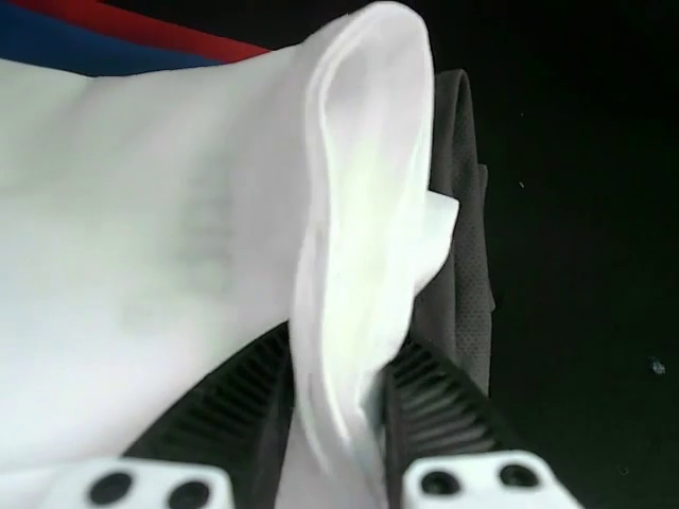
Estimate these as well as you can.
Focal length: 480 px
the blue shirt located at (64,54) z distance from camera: 0.196 metres
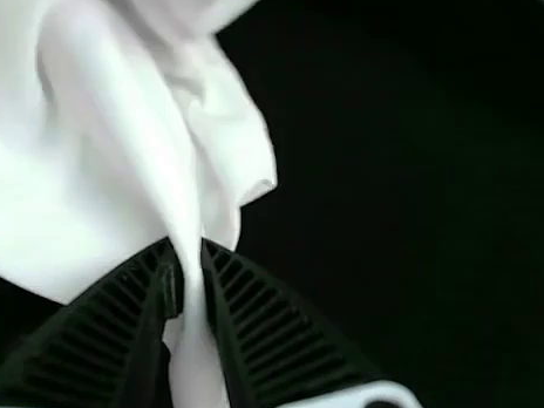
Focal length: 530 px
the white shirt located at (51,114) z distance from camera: 0.148 metres
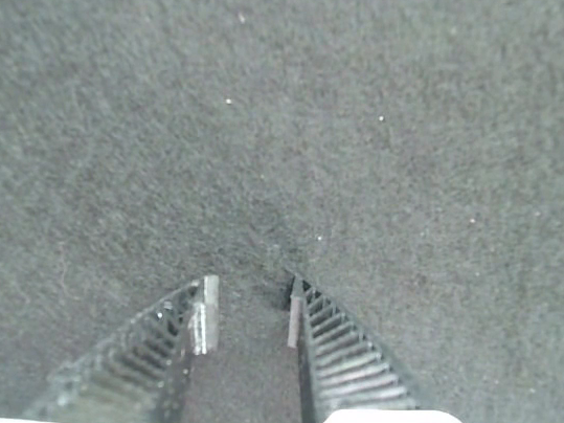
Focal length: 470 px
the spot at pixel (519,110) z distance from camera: 0.143 metres
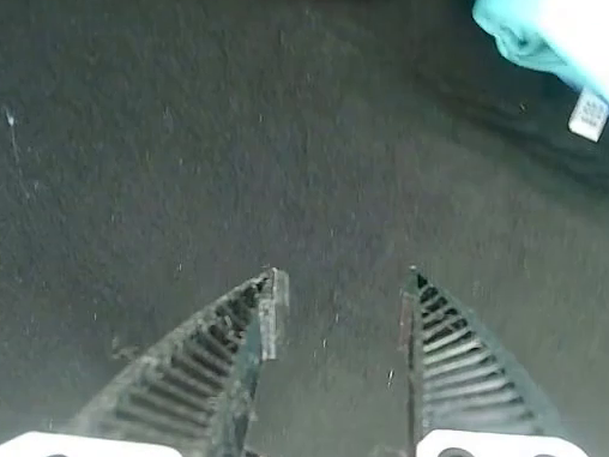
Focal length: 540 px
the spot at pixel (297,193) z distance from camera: 0.272 metres
